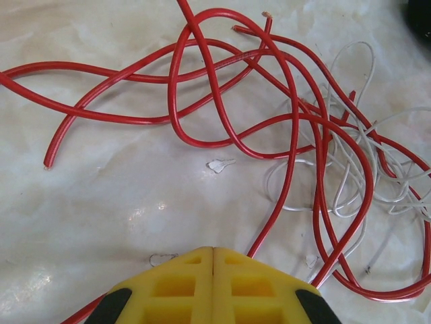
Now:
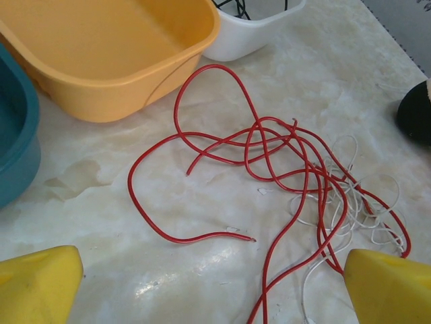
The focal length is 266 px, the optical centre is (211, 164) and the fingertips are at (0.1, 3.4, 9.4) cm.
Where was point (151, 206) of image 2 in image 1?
out of view
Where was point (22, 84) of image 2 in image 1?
out of view
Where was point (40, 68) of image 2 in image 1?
out of view
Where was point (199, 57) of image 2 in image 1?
out of view
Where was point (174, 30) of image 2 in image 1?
out of view
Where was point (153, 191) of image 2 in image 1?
out of view
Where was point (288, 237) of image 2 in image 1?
[268, 241]
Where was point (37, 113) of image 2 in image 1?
out of view
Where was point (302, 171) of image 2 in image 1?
[287, 118]
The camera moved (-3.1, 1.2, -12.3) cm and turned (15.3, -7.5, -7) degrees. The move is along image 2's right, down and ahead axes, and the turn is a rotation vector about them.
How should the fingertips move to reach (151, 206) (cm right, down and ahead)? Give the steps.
Match in image 1: out of view, so can't triangulate
Depth ≈ 20.9 cm
Right of the camera = (x - centre x) * depth / focal length = (151 - 211) * 20.9 / 266 = -4.7 cm
Down from the camera = (y - centre y) * depth / focal length = (206 - 164) * 20.9 / 266 = 3.3 cm
Offset = (right, down, depth) - fingertips = (-4.7, 3.3, 20.9) - (0.1, 3.4, 9.4) = (-4.8, -0.1, 11.5) cm
If I closed now, would that point be between the fingertips? no
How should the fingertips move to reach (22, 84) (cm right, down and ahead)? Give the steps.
Match in image 1: out of view, so can't triangulate
Depth ≈ 14.8 cm
Right of the camera ≈ -10.7 cm
Down from the camera ≈ -4.5 cm
Offset = (right, down, depth) - fingertips = (-10.7, -4.5, 14.8) - (0.1, 3.4, 9.4) = (-10.8, -7.9, 5.4) cm
If I closed now, would that point be between the fingertips? no
